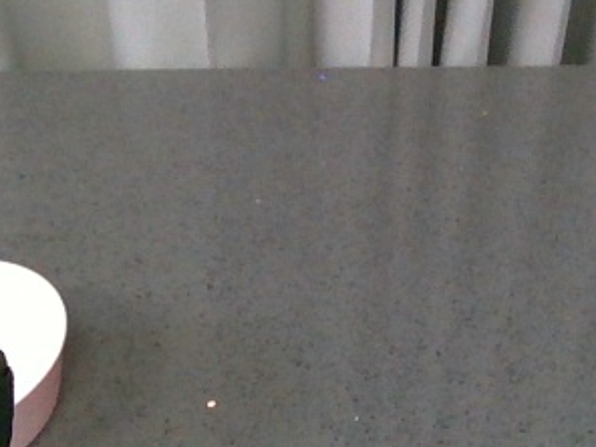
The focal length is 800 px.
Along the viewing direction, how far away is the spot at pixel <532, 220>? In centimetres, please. 52.9 centimetres
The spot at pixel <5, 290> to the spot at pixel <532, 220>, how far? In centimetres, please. 32.9 centimetres
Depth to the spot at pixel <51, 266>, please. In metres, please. 0.486 metres
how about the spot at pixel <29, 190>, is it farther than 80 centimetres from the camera No
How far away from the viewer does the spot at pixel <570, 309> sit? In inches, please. 18.0 inches
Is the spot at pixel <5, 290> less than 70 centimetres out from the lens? Yes
